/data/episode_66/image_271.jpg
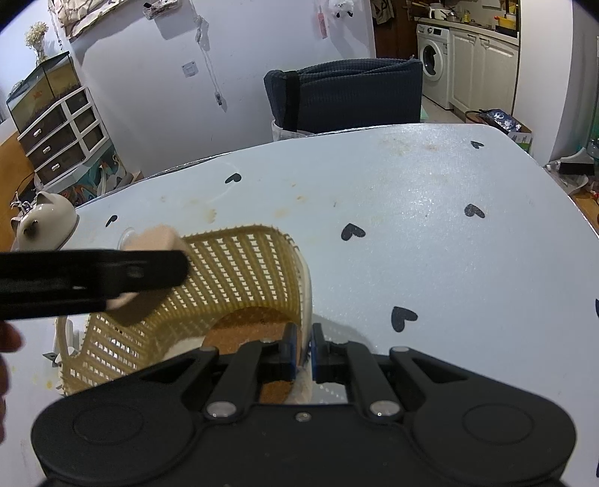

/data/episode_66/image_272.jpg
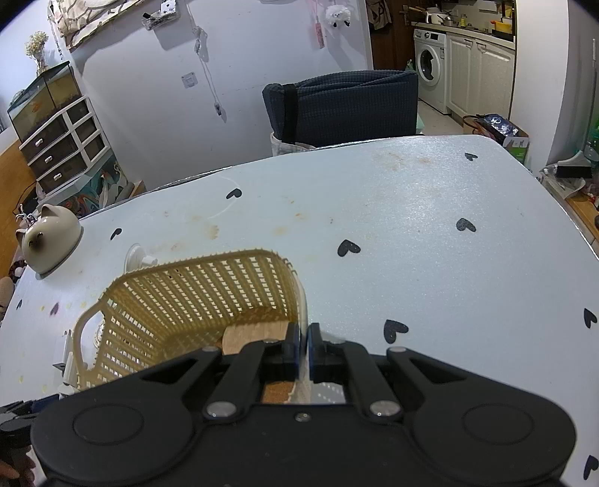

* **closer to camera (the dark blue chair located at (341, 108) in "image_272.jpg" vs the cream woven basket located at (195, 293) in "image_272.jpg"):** the cream woven basket
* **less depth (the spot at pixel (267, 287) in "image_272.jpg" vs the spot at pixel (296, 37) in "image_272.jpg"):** the spot at pixel (267, 287) in "image_272.jpg"
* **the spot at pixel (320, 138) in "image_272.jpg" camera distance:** 63 cm
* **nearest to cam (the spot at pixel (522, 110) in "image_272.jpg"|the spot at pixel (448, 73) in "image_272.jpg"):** the spot at pixel (522, 110) in "image_272.jpg"
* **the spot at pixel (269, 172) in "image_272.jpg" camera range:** 47 cm
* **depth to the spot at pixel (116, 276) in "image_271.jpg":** 8 cm
